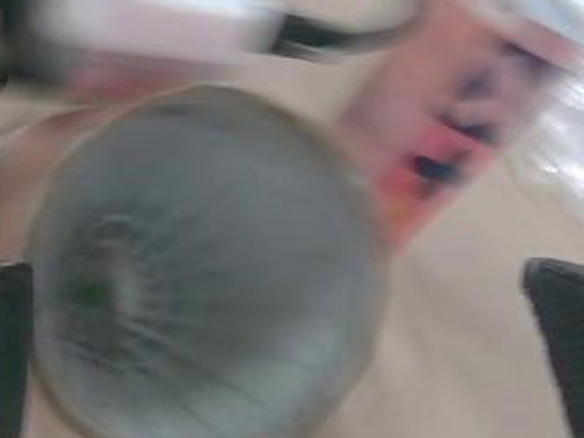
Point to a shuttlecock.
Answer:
[192,278]

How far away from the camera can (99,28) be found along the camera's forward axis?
6.21 inches

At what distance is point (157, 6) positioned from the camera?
0.16 metres

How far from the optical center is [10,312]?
8.4cm

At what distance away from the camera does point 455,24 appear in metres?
0.29

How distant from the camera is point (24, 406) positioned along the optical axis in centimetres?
9.0

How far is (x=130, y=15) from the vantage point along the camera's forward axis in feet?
0.52
